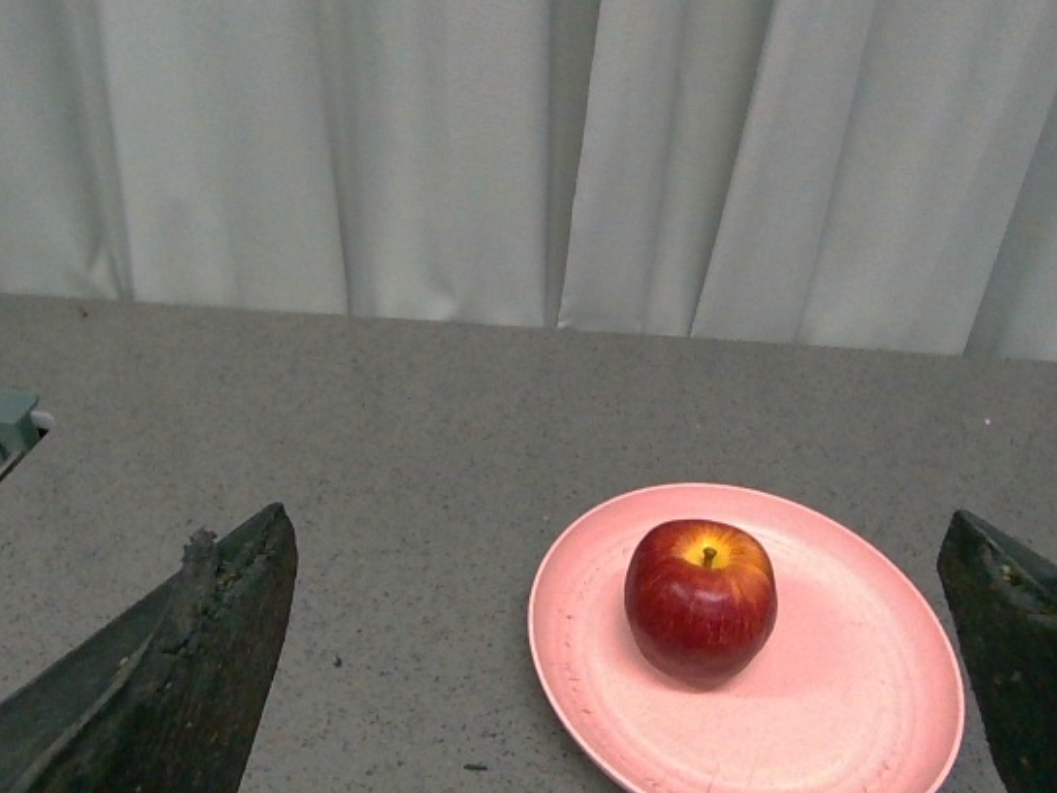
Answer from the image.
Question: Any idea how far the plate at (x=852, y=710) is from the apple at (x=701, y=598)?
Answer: 11.0 cm

